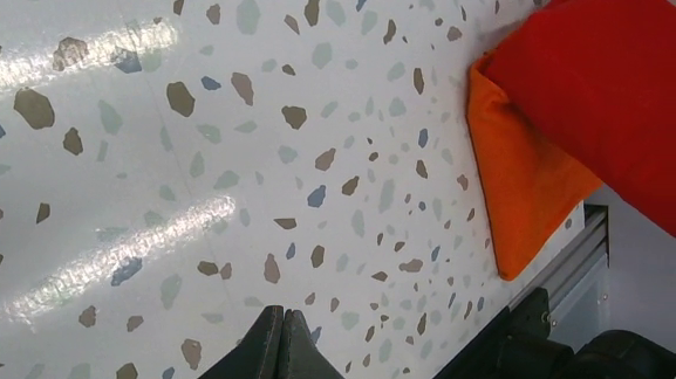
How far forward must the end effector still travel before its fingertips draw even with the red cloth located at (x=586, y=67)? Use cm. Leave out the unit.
26.1
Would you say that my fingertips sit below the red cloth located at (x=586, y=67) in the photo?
yes
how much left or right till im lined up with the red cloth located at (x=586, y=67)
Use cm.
right by 23.1
